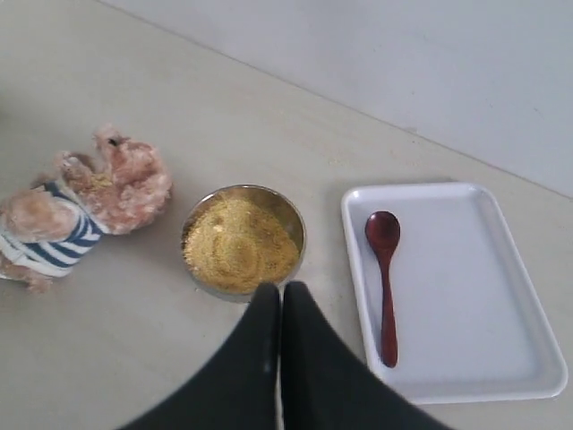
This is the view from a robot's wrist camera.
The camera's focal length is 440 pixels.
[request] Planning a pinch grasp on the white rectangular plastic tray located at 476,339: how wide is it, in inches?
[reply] I'd estimate 7.7 inches.
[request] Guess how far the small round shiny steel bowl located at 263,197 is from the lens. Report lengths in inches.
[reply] Somewhere near 20.2 inches.
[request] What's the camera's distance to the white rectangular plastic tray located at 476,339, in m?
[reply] Maybe 0.468 meters.
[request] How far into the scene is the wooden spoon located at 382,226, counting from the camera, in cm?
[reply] It's roughly 53.7 centimeters from the lens.
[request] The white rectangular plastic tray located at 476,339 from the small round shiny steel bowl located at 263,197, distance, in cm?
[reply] About 27.5 centimeters, straight-line.
